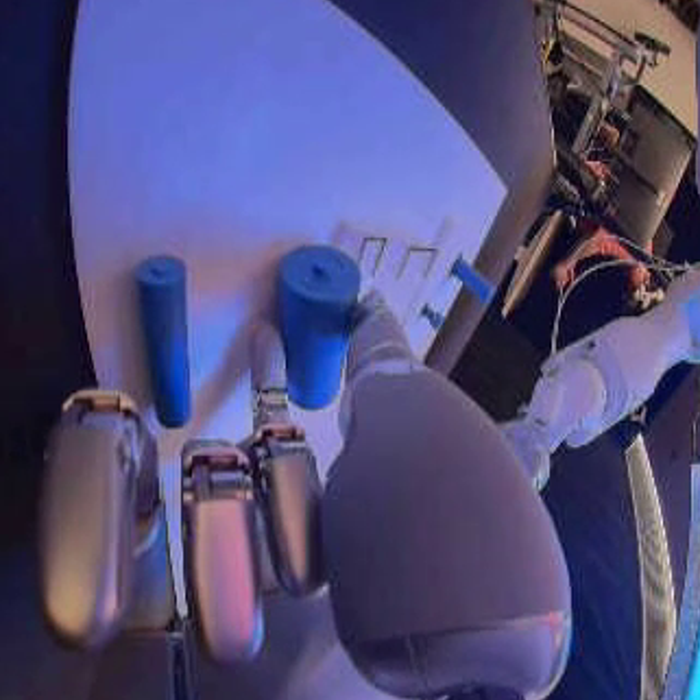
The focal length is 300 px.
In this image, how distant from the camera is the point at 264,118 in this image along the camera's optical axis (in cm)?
8.3

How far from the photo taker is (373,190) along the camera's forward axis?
14.3 centimetres

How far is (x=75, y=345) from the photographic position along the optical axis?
67 millimetres

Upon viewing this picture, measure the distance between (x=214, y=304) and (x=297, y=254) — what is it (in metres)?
0.04

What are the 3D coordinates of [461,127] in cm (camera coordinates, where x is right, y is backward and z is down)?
(7.3, -17.2, -12.0)

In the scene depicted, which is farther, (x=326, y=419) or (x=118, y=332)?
(x=326, y=419)

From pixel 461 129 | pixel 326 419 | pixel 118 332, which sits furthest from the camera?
pixel 326 419

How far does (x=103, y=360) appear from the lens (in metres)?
0.07

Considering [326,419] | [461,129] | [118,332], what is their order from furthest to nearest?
[326,419]
[461,129]
[118,332]

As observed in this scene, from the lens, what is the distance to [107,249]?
6.4 centimetres

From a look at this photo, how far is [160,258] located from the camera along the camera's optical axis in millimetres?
76

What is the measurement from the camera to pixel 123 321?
7.7 cm

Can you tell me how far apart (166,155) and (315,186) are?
0.198 feet

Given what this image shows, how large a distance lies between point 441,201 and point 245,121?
159mm

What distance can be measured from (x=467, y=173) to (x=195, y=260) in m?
0.21

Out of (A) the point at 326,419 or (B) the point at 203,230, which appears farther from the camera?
(A) the point at 326,419

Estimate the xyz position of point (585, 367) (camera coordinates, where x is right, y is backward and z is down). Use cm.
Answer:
(32.3, -33.2, 0.6)

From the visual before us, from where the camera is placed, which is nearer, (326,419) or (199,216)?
(199,216)

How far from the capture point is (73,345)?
6.7 cm

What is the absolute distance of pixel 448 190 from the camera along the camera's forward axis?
0.659 ft

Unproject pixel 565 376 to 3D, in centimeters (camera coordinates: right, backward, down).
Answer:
(28.7, -33.2, 1.7)

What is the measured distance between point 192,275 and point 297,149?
52 mm
